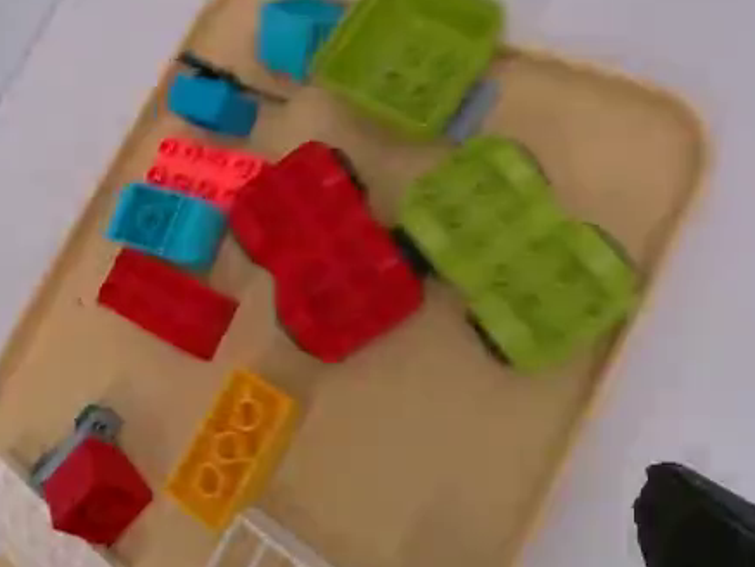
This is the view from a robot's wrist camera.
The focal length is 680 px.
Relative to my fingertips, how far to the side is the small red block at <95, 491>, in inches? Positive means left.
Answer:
3.8
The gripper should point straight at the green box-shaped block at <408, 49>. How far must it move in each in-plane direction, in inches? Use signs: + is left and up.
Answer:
-1.7, 0.9
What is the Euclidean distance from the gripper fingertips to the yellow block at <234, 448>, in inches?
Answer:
8.2
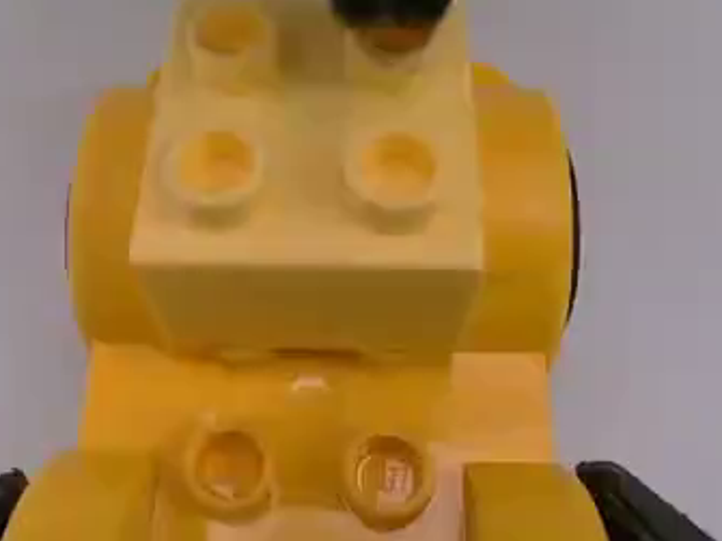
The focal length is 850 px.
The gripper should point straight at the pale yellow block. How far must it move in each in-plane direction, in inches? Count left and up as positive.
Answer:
0.0, 1.4
